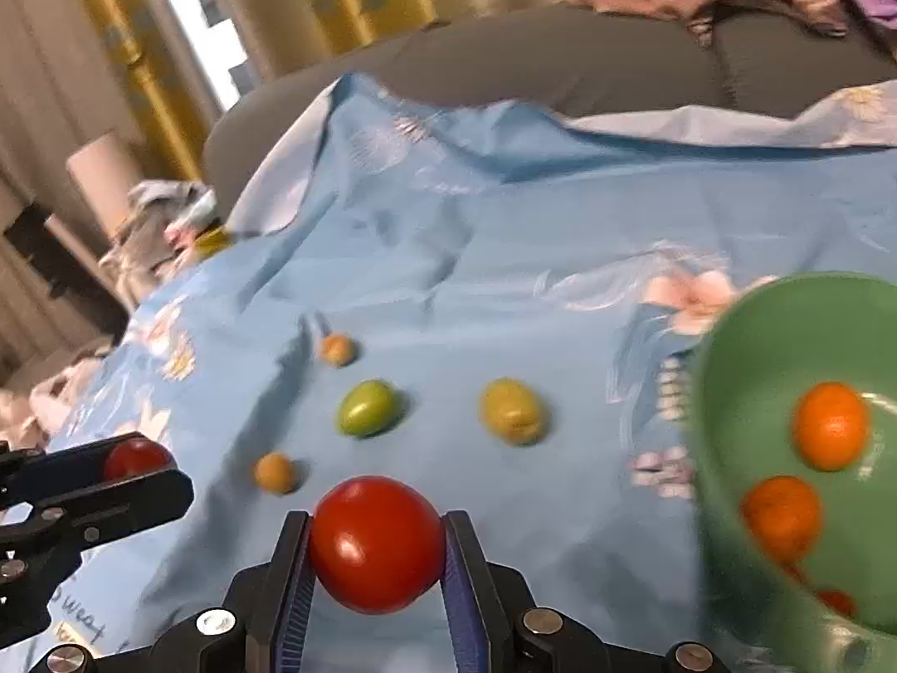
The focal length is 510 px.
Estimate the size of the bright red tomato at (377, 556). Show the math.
True size ≈ 3.1 cm
Endpoints: (377, 476), (377, 614)
Size in the image = 614 - 476 = 138 px
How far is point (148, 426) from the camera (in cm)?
44.0
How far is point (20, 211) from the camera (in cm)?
120.8
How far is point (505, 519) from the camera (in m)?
0.26
